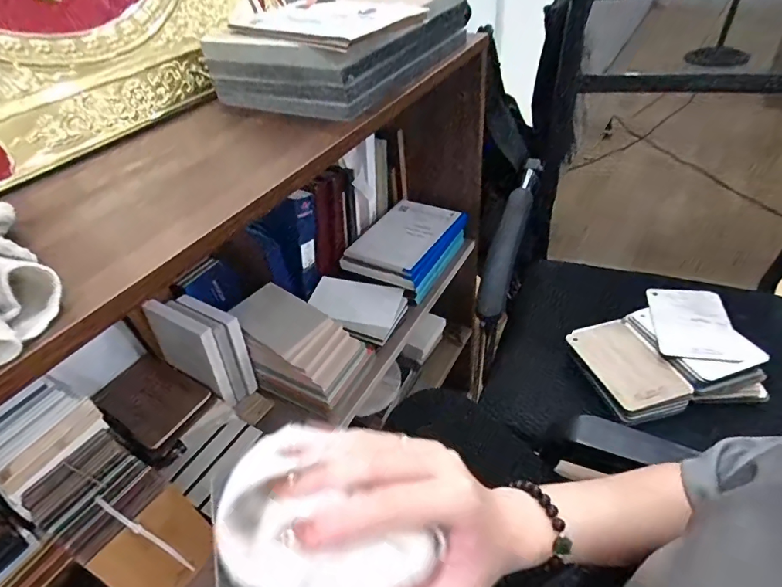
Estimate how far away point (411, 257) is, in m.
0.78
